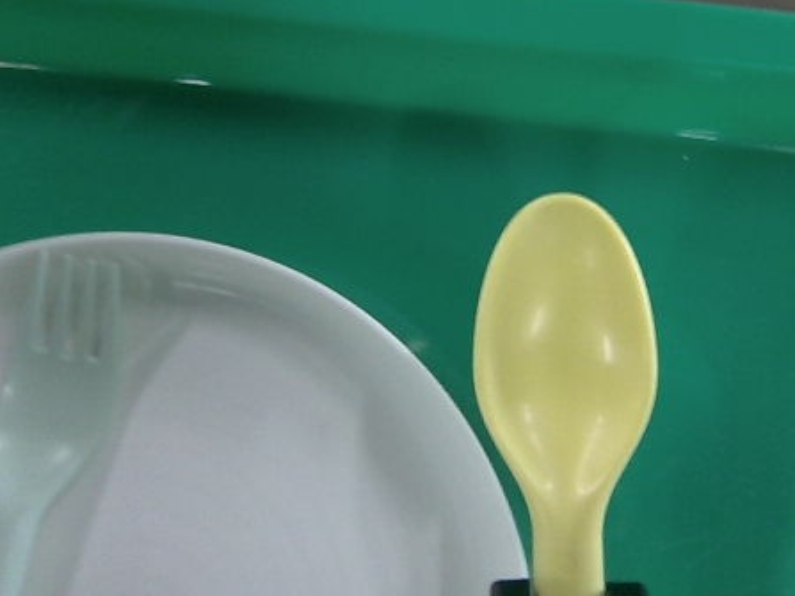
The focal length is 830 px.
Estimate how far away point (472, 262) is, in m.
0.20
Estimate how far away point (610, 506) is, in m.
0.20
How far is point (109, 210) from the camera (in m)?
0.21
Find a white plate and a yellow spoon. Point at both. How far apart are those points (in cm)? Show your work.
White plate: at (294, 468), depth: about 19.2 cm
Yellow spoon: at (564, 324), depth: about 15.7 cm
Gap in the image plane: about 7.2 cm
Depth gap = 19.2 - 15.7 = 3.5 cm
Straight-line distance = sqrt(gap in the image plane^2 + depth gap^2) = sqrt(7.2^2 + 3.5^2) = 8.0 cm
